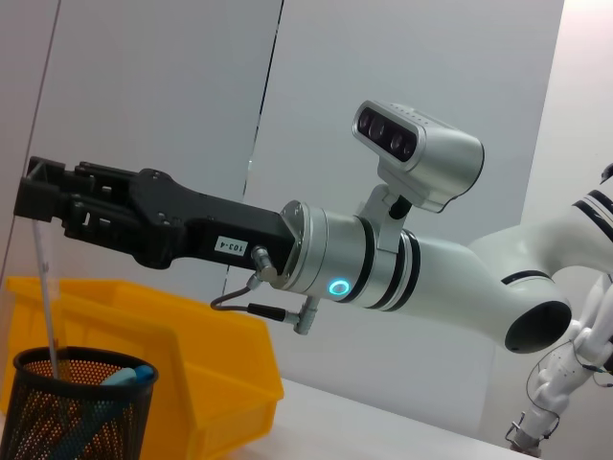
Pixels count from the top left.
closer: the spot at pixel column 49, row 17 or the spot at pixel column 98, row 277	the spot at pixel column 49, row 17
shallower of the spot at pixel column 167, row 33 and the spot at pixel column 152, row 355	the spot at pixel column 152, row 355
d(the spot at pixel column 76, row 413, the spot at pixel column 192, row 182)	49 centimetres
